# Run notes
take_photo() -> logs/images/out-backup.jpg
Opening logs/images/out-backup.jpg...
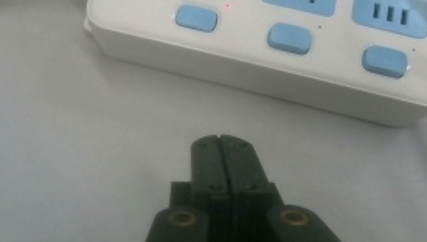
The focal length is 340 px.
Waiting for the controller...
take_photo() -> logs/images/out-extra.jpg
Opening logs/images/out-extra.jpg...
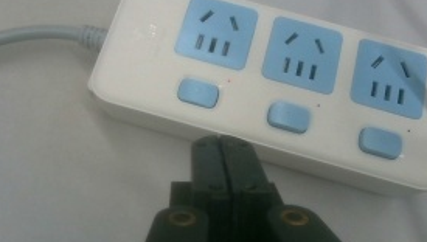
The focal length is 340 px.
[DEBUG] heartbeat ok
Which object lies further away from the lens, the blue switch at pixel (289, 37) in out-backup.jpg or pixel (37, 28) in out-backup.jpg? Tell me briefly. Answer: I think pixel (37, 28) in out-backup.jpg.
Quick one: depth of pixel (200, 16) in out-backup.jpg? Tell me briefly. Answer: 6.0 in or so.
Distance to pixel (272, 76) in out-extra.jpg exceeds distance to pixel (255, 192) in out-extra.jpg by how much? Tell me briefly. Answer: Pixel (272, 76) in out-extra.jpg is farther by 3.2 in.
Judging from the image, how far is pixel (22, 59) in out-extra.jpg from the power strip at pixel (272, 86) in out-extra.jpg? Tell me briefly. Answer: I'd say 5.4 in.
